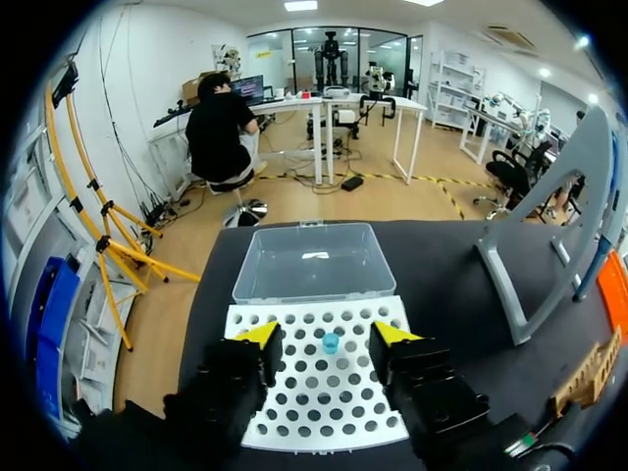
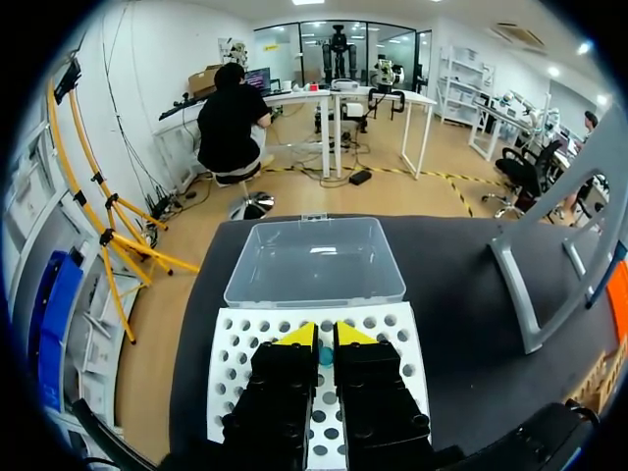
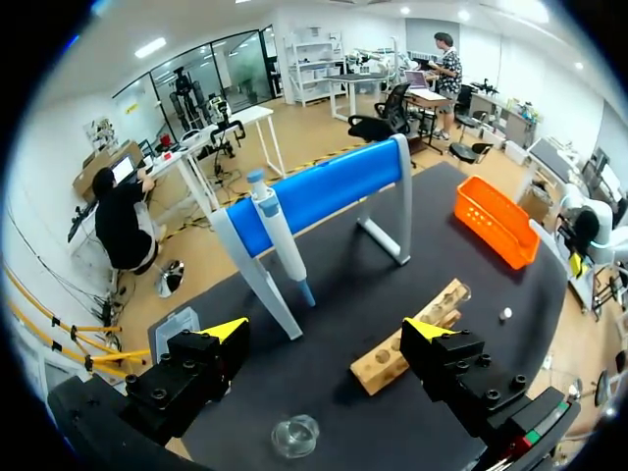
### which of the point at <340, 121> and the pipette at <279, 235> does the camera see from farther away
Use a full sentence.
Measured from the camera, the farther of the point at <340, 121> and the pipette at <279, 235> is the point at <340, 121>.

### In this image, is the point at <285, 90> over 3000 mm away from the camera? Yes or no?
yes

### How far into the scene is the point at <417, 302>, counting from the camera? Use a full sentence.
By my estimate, the point at <417, 302> is 395 mm from the camera.

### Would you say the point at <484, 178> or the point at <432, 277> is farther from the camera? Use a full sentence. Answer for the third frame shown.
Comparing the point at <484, 178> with the point at <432, 277>, the object at greater depth is the point at <484, 178>.

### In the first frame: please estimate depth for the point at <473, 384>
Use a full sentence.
By my estimate, the point at <473, 384> is 138 mm from the camera.

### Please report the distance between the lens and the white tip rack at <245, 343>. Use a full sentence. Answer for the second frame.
From the lens, the white tip rack at <245, 343> is about 110 mm away.

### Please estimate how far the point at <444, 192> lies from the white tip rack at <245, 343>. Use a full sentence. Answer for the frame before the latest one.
Measured point to point, the point at <444, 192> and the white tip rack at <245, 343> are 1892 mm apart.

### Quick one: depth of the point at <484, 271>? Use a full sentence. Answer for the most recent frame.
The range from the camera to the point at <484, 271> is 410 mm.

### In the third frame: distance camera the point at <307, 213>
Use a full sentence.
The estimated depth of the point at <307, 213> from the camera is 261 mm.

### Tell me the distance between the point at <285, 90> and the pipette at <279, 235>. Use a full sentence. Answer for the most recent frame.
distance from the point at <285, 90> to the pipette at <279, 235> is roughly 4892 mm

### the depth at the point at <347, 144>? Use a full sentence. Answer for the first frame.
From where the picture was taken, the point at <347, 144> is about 2375 mm away.

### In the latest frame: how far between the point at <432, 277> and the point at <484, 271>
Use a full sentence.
Measured point to point, the point at <432, 277> and the point at <484, 271> are 159 mm apart.

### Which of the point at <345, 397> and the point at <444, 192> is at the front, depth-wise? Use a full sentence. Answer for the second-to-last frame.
Depth-wise, of the point at <345, 397> and the point at <444, 192>, the nearer is the point at <345, 397>.

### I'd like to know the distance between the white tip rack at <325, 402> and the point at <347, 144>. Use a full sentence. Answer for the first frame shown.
A straight line from the white tip rack at <325, 402> to the point at <347, 144> would be 2666 mm long.

